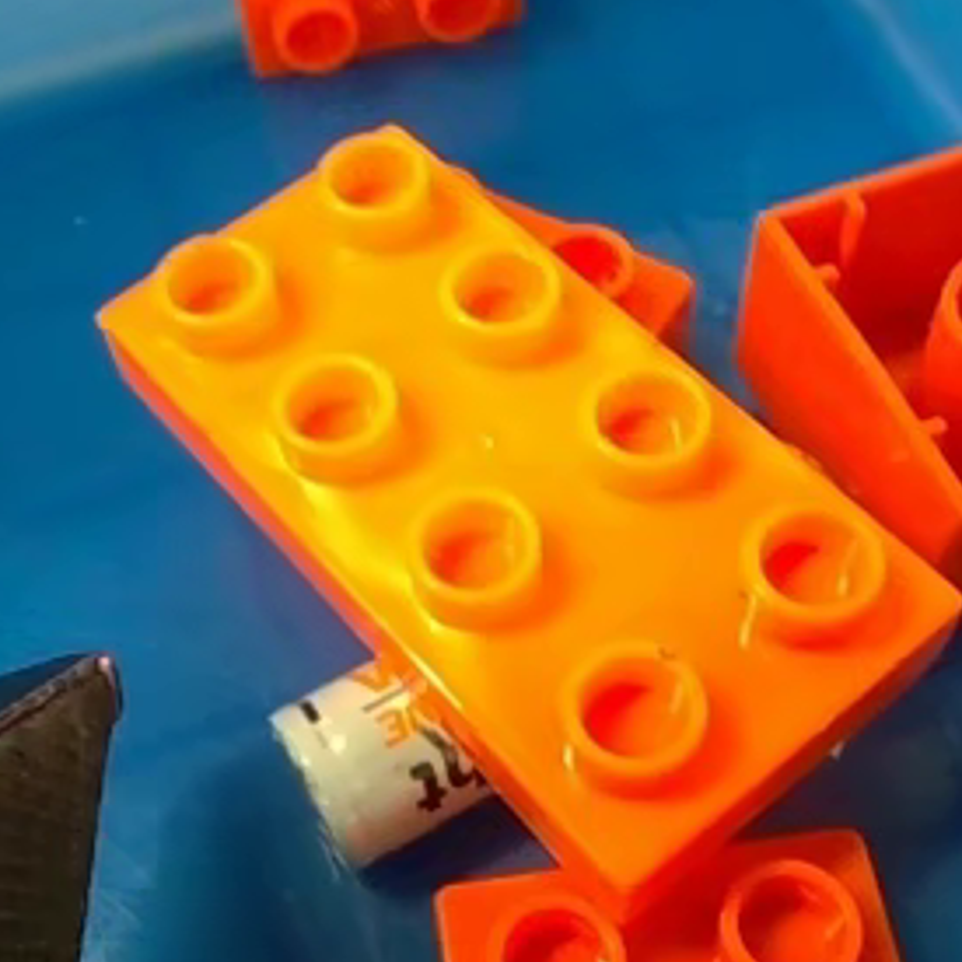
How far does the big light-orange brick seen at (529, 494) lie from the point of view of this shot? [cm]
10.0 centimeters
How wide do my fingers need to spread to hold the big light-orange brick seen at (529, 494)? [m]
0.033 meters
